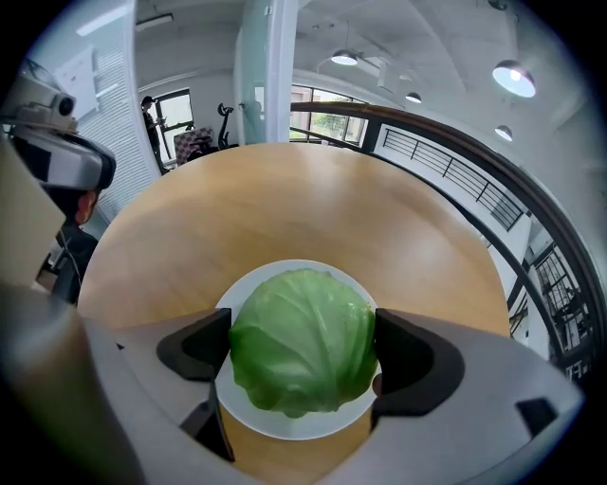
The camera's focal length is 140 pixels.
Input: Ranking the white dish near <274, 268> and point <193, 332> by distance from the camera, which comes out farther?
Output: The white dish near <274, 268>
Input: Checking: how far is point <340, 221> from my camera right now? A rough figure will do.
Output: 22cm
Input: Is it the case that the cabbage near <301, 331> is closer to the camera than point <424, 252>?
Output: Yes
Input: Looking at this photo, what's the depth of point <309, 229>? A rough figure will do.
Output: 21cm
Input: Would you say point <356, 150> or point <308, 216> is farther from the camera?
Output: Point <356, 150>
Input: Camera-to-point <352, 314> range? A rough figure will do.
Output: 8cm
